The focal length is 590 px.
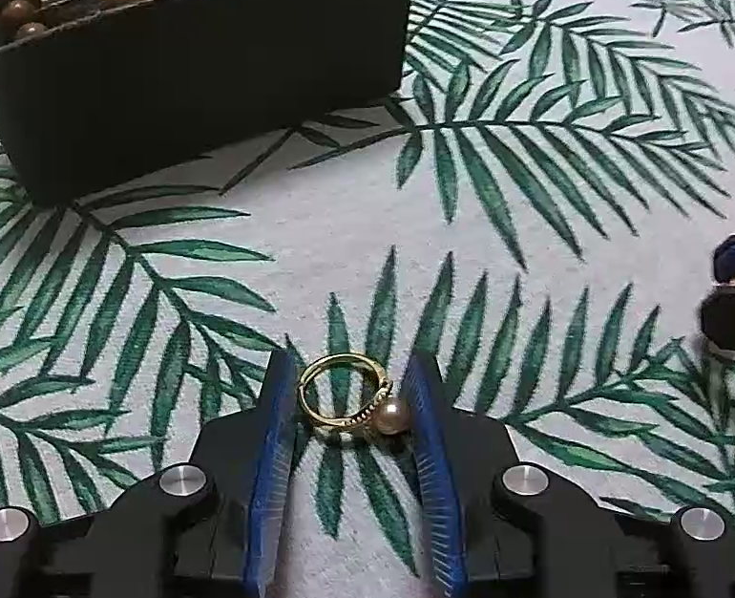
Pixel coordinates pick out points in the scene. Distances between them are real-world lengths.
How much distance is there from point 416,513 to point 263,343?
5.4cm

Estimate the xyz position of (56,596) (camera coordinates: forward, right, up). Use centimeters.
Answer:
(6.8, -4.4, -4.4)

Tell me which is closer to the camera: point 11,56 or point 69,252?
point 11,56

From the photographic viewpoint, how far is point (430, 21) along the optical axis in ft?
0.73

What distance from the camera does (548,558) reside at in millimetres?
69

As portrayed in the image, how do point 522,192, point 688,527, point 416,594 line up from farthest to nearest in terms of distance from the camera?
1. point 522,192
2. point 416,594
3. point 688,527

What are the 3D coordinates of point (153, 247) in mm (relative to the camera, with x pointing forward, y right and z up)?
(154, -59, 13)

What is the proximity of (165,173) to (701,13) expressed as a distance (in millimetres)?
285

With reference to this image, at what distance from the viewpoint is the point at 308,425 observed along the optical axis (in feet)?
0.43

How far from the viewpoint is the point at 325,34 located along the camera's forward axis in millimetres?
158

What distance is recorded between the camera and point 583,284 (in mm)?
157

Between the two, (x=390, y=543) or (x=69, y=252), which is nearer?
(x=390, y=543)

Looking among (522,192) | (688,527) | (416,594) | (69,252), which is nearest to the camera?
(688,527)

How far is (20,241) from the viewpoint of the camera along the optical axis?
0.496ft

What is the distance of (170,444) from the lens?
12.6cm

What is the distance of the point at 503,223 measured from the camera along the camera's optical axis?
0.547 feet

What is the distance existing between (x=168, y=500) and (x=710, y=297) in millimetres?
124

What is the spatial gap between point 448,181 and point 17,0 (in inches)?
6.54

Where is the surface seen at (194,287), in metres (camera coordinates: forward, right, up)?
(0.148, -0.045, 0.003)

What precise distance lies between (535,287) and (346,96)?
0.284 feet

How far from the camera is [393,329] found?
0.15 metres

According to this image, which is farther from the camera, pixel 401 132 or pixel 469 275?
pixel 401 132

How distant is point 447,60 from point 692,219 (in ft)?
0.35
